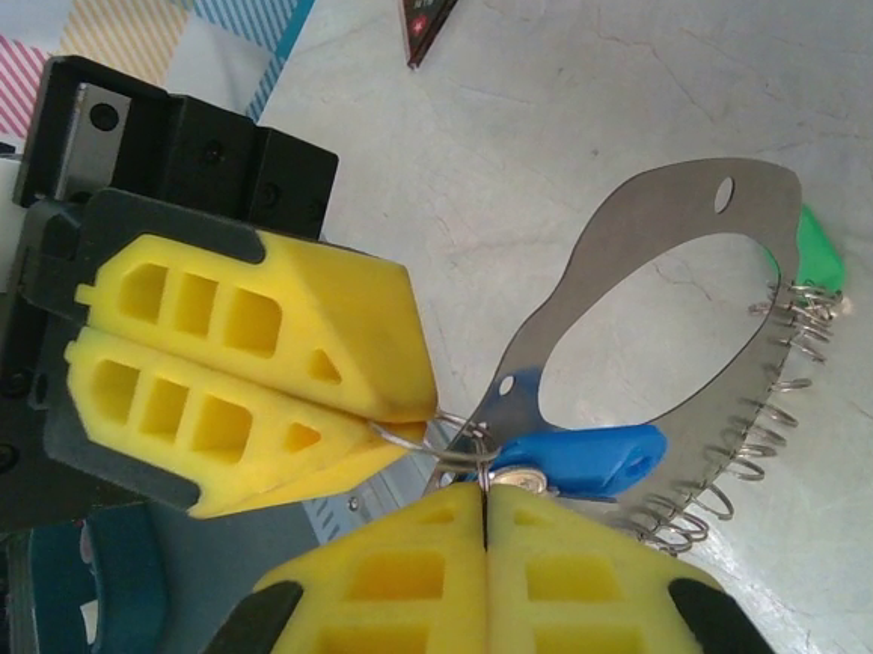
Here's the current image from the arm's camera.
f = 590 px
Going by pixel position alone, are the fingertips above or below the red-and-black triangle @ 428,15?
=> below
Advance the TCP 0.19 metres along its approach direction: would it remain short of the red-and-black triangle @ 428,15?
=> yes
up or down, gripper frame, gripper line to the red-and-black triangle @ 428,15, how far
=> up: 0.065 metres
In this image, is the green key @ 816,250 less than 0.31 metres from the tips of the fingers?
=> yes
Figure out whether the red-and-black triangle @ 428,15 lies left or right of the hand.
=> left
